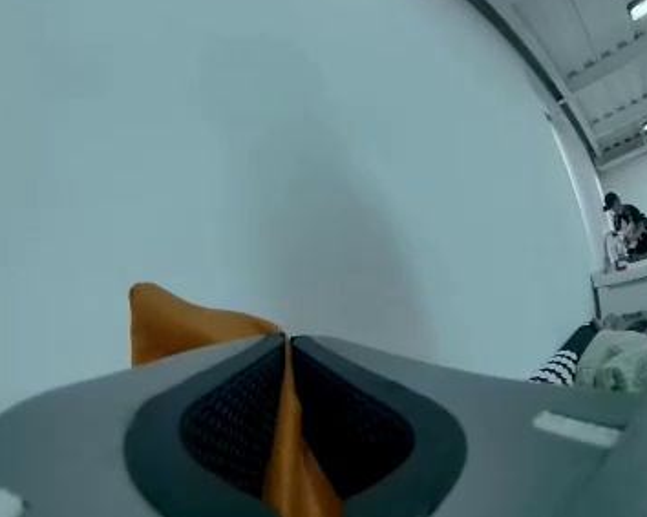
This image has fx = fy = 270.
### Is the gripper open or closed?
The gripper is closed, with its tips pinched together.

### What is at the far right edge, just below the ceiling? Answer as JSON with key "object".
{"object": "person"}

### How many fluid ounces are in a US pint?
There are 16 US fluid ounces in a US pint.

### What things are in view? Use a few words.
Gripper, orange fabric, white surface, person, pale green and striped fabric, ceiling lights

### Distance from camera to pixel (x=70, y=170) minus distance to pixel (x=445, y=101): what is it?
Depth difference is -39.4 cm.

